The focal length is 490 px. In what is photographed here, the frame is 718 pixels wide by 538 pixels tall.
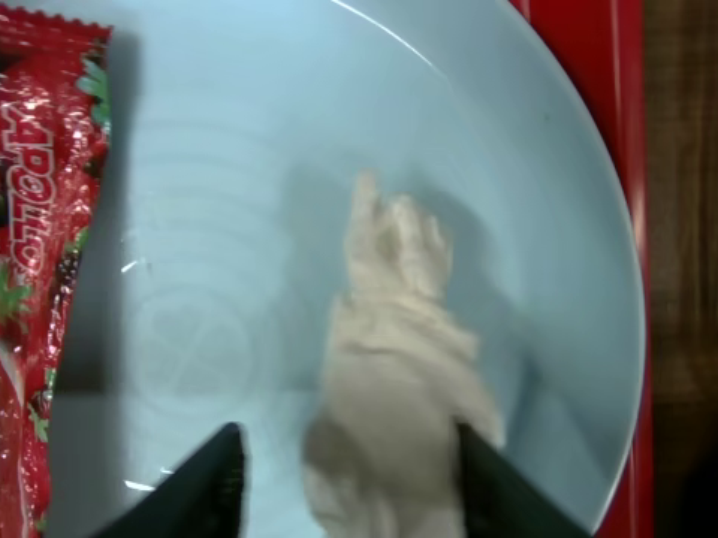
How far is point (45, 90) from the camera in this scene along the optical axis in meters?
0.095

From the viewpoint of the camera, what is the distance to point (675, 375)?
4.62 inches

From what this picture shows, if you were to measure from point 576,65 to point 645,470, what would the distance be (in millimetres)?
93

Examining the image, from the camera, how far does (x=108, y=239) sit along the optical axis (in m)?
0.106

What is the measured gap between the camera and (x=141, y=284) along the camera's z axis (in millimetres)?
108

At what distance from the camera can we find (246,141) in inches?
3.97

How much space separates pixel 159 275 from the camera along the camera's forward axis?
0.108 meters

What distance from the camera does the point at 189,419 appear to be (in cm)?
11.4

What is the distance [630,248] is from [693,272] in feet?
0.104

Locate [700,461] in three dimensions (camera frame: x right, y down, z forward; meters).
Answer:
(0.084, 0.047, 0.121)

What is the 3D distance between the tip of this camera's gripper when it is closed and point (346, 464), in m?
0.005

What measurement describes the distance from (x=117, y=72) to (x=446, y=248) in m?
0.077

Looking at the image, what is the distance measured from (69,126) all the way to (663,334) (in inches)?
5.52

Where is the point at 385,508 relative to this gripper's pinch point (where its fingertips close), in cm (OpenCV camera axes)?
(0.8, 1.3, 0.1)

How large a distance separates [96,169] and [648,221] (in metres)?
0.121

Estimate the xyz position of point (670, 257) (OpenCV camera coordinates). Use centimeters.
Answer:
(7.2, -0.3, 11.3)

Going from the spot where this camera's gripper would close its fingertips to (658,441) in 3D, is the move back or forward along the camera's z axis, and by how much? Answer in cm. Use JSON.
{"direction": "forward", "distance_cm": 2.5}

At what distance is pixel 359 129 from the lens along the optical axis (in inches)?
3.95

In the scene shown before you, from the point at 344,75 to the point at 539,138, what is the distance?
0.131ft

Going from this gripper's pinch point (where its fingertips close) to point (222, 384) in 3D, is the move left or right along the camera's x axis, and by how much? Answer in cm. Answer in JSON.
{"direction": "left", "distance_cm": 2.9}

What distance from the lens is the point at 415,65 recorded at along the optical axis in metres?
0.095

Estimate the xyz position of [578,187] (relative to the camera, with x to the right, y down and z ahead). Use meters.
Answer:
(0.042, -0.016, 0.094)
